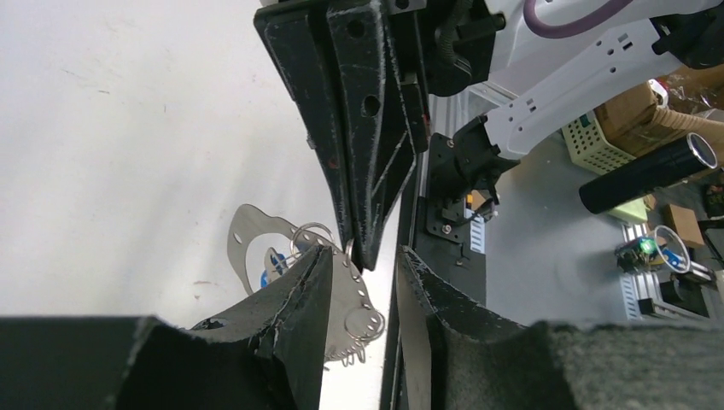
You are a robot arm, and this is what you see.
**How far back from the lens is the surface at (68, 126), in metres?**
The depth is 0.415 metres.

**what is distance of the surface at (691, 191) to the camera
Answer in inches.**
115.6 inches from the camera.

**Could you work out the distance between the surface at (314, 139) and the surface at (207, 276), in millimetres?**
Looks like 298 millimetres.

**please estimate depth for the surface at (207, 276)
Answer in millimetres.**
Roughly 414 millimetres from the viewpoint.

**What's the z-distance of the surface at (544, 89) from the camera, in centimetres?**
The depth is 43.9 centimetres.

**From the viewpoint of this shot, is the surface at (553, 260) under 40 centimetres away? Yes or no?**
No.

